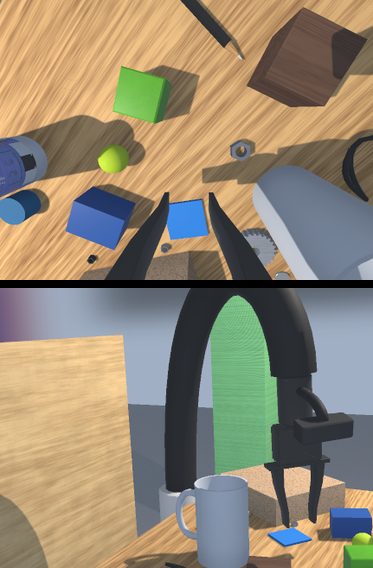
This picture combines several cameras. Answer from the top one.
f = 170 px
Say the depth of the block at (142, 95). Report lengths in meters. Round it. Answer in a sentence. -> The distance from the camera to the block at (142, 95) is 0.15 m.
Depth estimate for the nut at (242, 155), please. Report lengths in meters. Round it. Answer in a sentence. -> From the viewpoint of this photo, the nut at (242, 155) is 0.19 m away.
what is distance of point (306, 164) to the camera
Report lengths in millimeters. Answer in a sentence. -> The depth of point (306, 164) is 191 mm.
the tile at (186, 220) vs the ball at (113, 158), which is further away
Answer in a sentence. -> Of the two, the tile at (186, 220) and the ball at (113, 158), the farther is the tile.
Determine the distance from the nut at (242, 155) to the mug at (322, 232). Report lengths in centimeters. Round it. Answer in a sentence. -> The distance of the nut at (242, 155) from the mug at (322, 232) is about 10 cm.
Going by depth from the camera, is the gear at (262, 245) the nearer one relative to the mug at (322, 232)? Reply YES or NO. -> NO.
